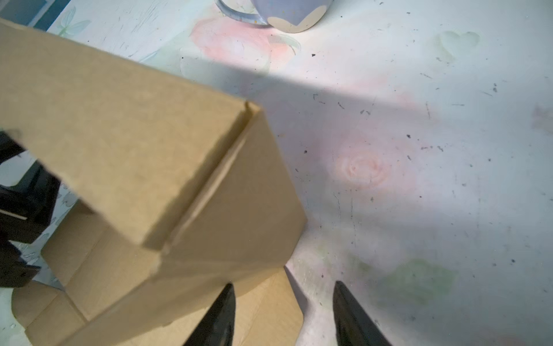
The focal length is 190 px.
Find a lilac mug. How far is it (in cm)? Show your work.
Pixel: (292, 16)
Edge pixels: (228, 16), (322, 16)
Size in the image = 322 − 228 = 94 px
Actual size ≈ 11.0 cm
Depth = focal length × actual size ÷ size in the image = 190 × 11.0 ÷ 94 = 22.2 cm
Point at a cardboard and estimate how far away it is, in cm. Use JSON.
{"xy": [164, 150], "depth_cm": 4.9}
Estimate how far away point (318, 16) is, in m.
0.23
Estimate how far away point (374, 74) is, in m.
0.21
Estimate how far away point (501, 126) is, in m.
0.17
